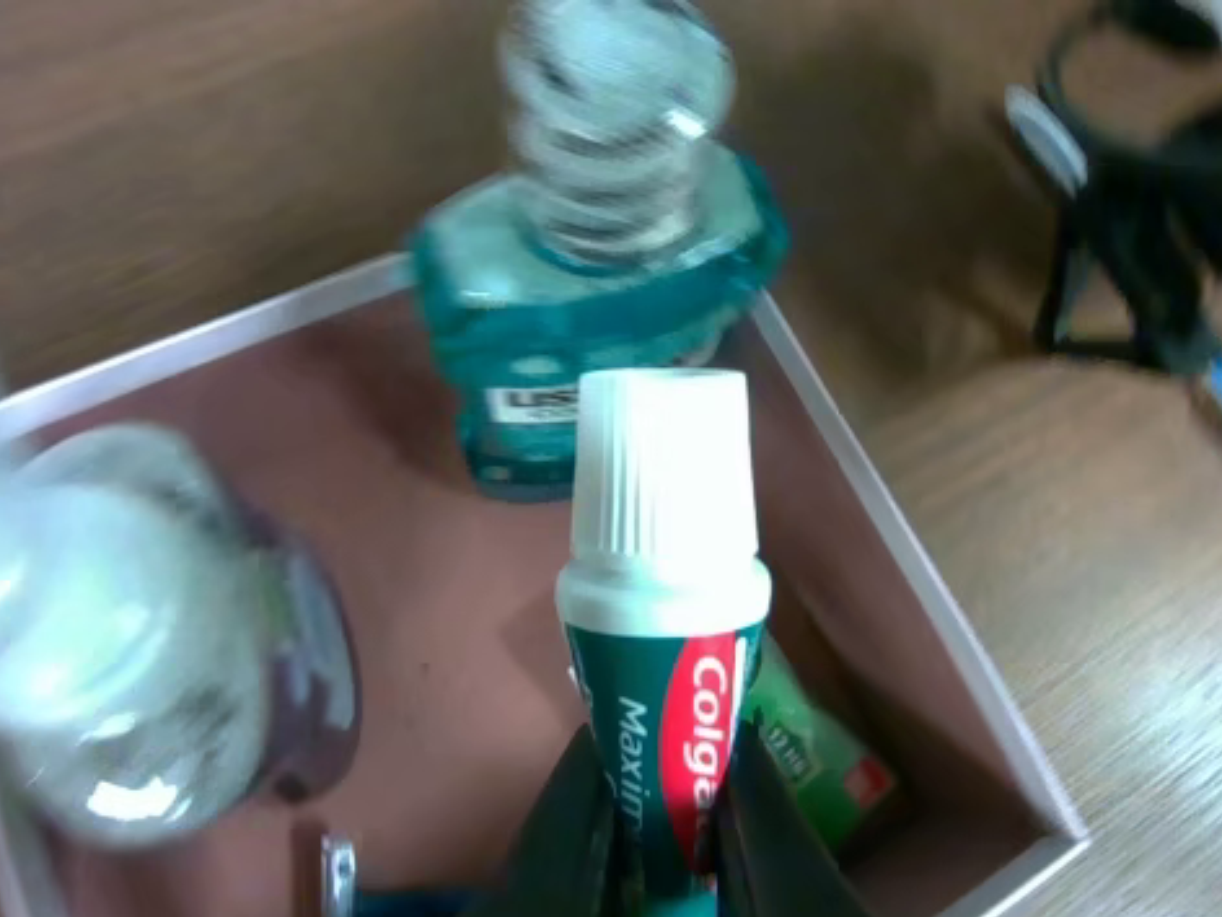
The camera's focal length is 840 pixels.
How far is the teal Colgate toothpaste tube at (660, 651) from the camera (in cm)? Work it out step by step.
Real span ≈ 1.7 cm
Opposite edges: (573, 651), (757, 651)
Apparent span = 757 - 573 = 184 px
Distance = focal length * real span / apparent span = 840 * 1.7 / 184 = 7.8 cm
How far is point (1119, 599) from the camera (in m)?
0.296
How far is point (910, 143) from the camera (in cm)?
34.6
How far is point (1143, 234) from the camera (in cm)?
24.8
